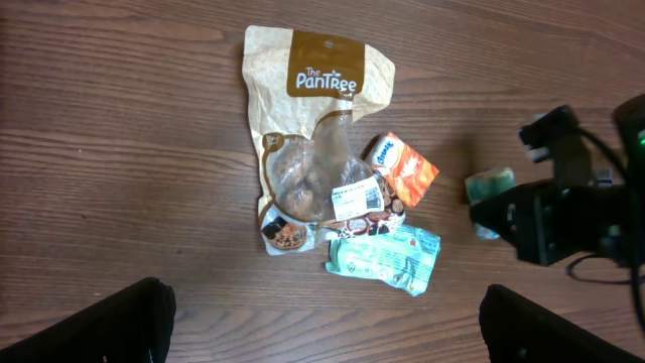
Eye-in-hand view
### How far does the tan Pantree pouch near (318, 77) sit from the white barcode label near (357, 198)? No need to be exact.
The distance is about 5 in.

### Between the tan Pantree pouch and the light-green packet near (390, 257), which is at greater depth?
That would be the light-green packet.

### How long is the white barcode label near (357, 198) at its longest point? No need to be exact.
It measures roughly 2 in.

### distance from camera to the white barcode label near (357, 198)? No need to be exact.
Roughly 12 in from the viewpoint.

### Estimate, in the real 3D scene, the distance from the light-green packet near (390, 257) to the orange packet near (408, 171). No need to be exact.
Around 4 in, point to point.

